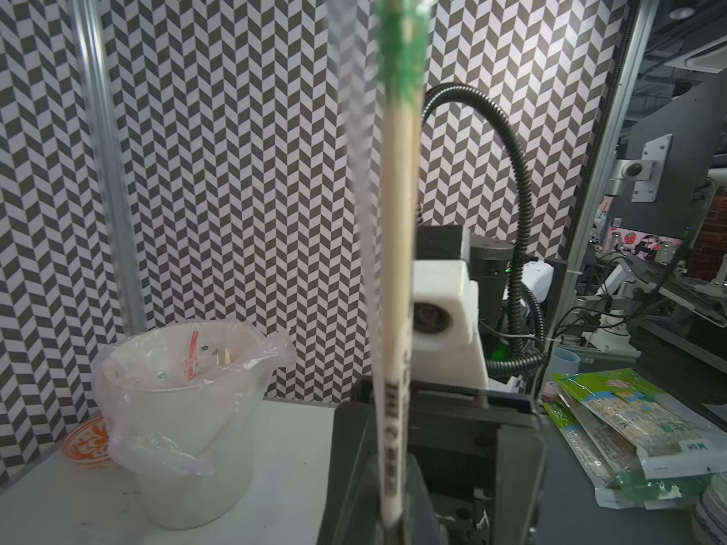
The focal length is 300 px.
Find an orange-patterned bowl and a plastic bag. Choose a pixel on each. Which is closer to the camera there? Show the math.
Orange-patterned bowl: pixel (83, 447), depth ≈ 49.8 cm
Plastic bag: pixel (177, 417), depth ≈ 36.9 cm
Comparison: 36.9 < 49.8
Answer: plastic bag
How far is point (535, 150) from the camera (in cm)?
62.1
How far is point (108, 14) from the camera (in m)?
0.536
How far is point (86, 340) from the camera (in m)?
0.597
